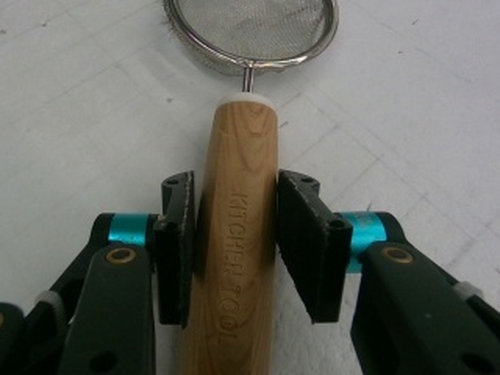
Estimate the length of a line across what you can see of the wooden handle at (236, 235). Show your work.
Real size ≈ 1.9 cm
Edge pixels: (198, 233), (274, 237)
Size in the image = sqrt((274 - 198)^2 + (237 - 233)^2) = 76 px
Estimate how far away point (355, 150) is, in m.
0.124
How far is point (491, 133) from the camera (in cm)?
12.9
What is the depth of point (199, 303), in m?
0.077
